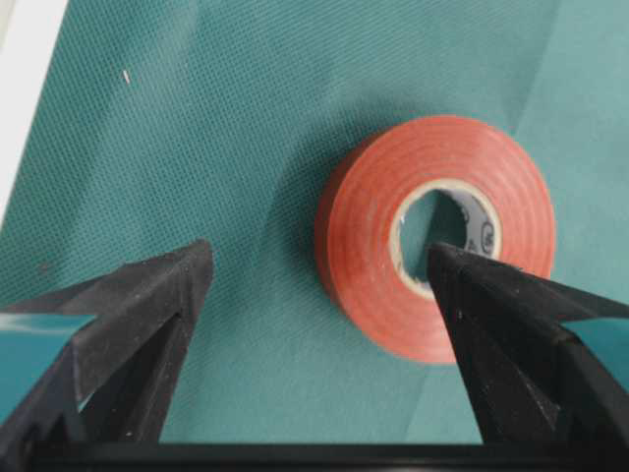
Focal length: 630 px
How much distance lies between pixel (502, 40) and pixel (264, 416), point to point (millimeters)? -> 145
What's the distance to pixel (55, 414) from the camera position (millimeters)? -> 93
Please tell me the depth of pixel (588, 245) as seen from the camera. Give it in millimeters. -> 221
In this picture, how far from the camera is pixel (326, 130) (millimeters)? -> 196
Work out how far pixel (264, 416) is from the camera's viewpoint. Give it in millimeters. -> 197
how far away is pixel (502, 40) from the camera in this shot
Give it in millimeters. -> 208
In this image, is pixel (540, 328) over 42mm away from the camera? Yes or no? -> Yes.
